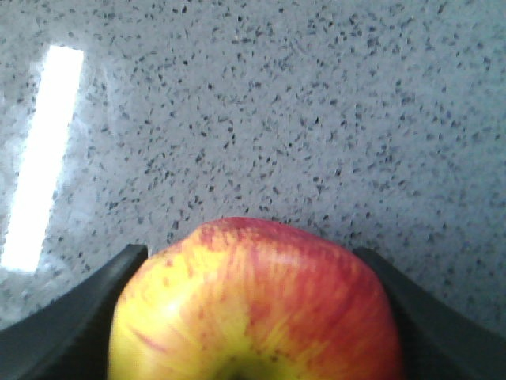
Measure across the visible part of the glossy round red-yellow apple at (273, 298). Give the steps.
Actual span ≈ 6.1 cm
Edges: (118, 298), (387, 298)
Apparent span = 387 - 118 = 269 px
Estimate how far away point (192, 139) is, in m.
0.15
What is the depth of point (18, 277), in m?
0.14
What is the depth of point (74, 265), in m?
0.14
